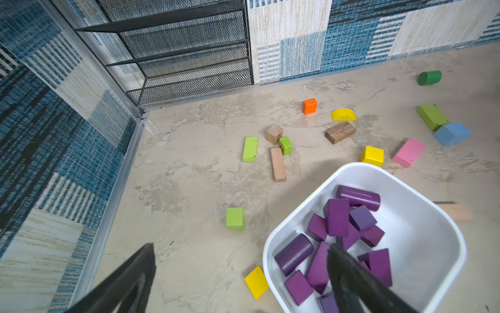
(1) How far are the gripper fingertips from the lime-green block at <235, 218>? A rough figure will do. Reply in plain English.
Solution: Looks like 22 cm.
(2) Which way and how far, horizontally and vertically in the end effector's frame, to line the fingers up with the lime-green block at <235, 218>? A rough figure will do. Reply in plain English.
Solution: Aligning the claw with the lime-green block at <235, 218> in the end effector's frame takes 1 cm left and 15 cm down.
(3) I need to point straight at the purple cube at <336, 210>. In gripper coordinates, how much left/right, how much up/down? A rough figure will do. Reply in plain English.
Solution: Aligning the claw with the purple cube at <336, 210> in gripper coordinates takes 15 cm right and 11 cm down.
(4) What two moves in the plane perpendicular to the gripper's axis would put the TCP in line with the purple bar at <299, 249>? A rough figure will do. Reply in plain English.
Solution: To center the purple bar at <299, 249> on the tool axis, the gripper moves 9 cm right and 16 cm down.
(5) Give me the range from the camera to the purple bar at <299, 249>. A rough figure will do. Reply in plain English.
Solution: It's 27 cm away.
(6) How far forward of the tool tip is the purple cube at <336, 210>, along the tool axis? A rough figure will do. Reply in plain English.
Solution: About 14 cm.
